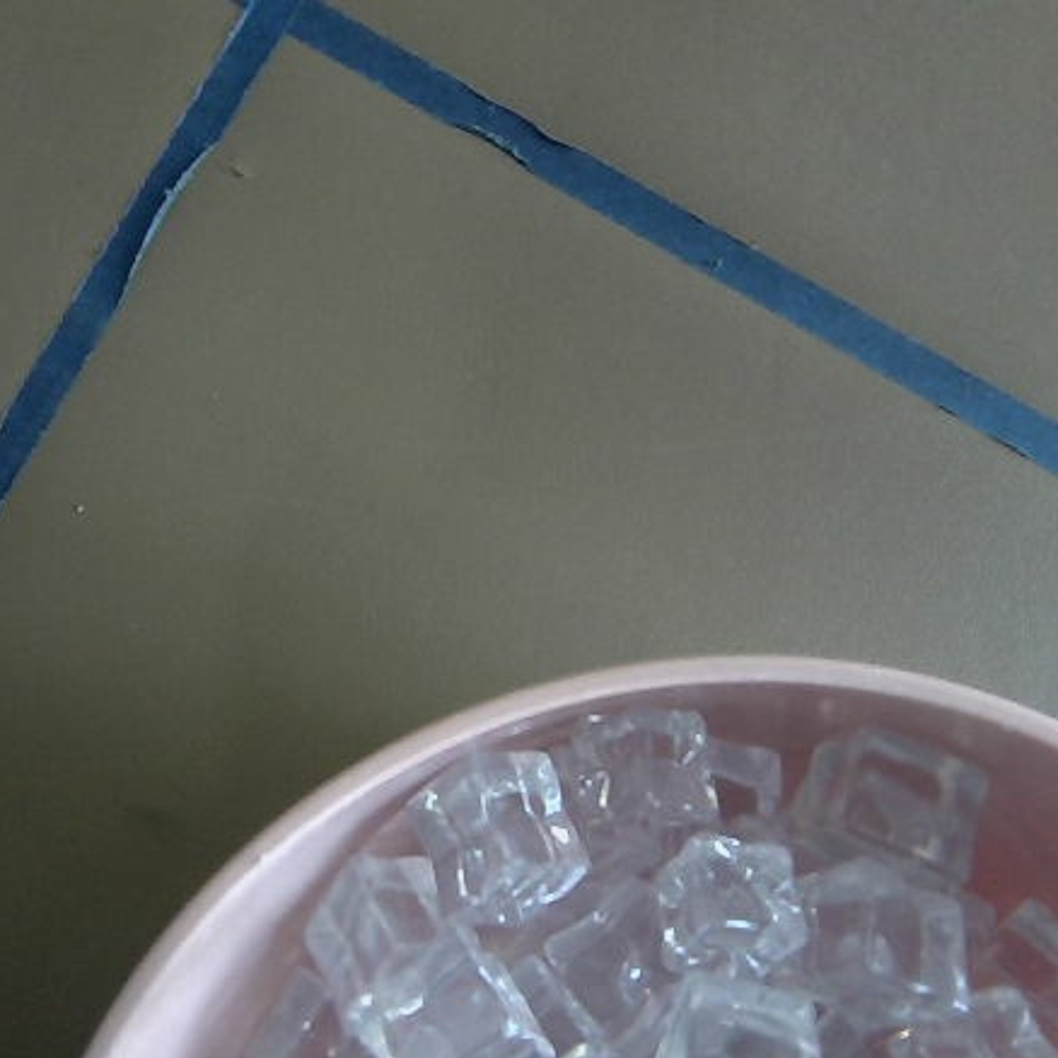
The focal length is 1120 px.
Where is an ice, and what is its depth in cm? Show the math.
Pixel: (508, 851)
Edges: (432, 863), (563, 813)
Apparent span = sqrt((563 - 432)^2 + (863 - 813)^2) = 140 px
Actual span ≈ 2.5 cm
Distance = focal length * actual span / apparent span = 1120 * 2.5 / 140 = 20.0 cm
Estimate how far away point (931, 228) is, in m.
0.249
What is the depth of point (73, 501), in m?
0.252
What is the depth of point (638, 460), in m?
0.250
